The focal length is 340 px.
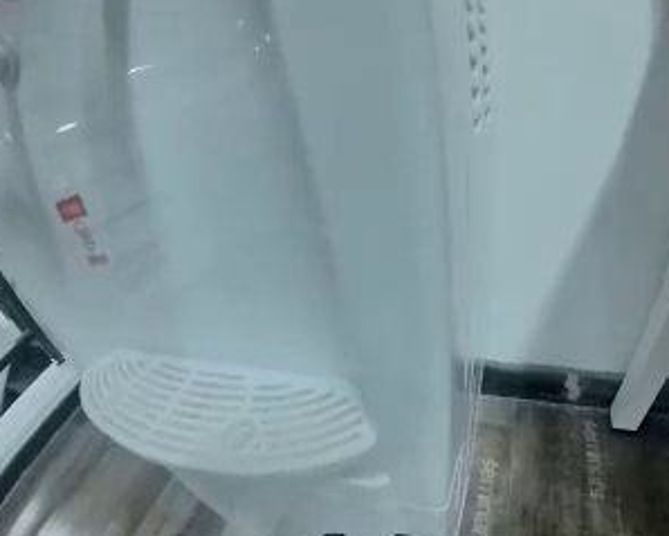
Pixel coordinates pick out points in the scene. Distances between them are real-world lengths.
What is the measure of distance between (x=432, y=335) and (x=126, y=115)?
0.468 ft

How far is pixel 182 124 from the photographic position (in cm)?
12.1

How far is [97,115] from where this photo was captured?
0.136 metres

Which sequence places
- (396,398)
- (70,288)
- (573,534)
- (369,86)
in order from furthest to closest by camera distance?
(573,534) > (70,288) > (396,398) > (369,86)

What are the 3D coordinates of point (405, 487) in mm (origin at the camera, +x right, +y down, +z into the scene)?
(33, 103, 136)

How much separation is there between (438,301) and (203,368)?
0.155m

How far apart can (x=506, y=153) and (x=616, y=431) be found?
1.805ft

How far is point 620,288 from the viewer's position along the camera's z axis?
436 mm

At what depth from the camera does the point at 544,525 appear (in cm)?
36.6

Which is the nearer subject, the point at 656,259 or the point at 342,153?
the point at 342,153

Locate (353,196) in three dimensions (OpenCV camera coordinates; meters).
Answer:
(0.004, -0.017, 0.083)

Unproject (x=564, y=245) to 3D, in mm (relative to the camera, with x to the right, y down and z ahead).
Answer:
(339, -51, 457)

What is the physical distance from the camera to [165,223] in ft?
0.494

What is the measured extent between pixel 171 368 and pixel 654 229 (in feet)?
1.960

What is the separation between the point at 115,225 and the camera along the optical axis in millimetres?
167

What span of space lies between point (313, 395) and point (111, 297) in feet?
0.500

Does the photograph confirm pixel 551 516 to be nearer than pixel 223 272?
No

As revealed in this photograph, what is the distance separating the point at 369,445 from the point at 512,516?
1.628 feet

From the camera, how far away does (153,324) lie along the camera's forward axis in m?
0.198

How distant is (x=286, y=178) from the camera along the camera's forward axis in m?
0.114

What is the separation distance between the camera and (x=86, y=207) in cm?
17.1

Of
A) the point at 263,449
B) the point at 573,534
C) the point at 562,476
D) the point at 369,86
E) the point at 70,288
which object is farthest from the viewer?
the point at 562,476

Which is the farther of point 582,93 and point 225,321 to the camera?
point 582,93
